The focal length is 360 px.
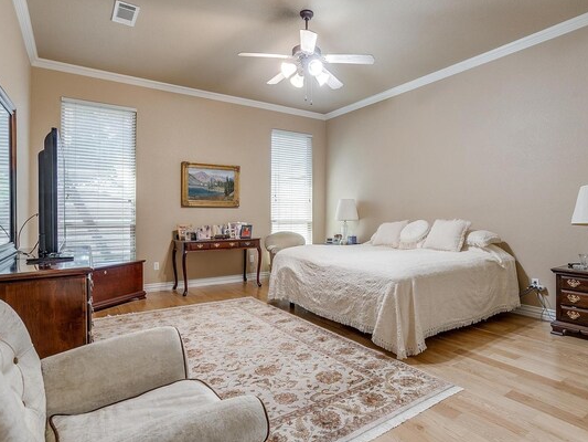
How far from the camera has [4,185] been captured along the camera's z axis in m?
2.41

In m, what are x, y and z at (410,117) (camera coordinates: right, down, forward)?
(1.62, -1.42, 4.84)

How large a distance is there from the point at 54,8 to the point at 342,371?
383 cm

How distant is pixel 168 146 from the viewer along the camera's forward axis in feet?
16.7

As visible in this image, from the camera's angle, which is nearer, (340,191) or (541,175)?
(541,175)

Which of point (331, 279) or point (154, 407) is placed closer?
point (154, 407)

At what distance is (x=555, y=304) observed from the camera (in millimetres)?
3335

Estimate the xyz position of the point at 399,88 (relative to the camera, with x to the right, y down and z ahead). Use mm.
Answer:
(1491, -1847, 4933)

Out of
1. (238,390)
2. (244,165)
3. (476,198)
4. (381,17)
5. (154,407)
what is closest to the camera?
(154,407)

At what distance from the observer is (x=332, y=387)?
222 cm

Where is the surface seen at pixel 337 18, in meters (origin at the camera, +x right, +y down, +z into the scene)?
(0.39, -1.83, 3.22)

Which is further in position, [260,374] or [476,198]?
[476,198]

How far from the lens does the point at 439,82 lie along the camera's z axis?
444cm

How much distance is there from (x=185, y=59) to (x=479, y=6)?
10.0 ft

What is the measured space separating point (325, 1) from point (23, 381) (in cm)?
315

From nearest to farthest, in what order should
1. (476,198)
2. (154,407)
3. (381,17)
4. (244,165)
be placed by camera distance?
(154,407) < (381,17) < (476,198) < (244,165)

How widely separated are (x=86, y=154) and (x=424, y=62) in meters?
4.25

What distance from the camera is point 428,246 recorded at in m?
4.00

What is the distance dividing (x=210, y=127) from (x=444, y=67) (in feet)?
10.9

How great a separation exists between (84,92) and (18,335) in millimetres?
4200

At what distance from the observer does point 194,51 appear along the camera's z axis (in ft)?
13.0

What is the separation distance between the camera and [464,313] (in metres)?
3.10

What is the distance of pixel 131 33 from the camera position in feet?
11.9
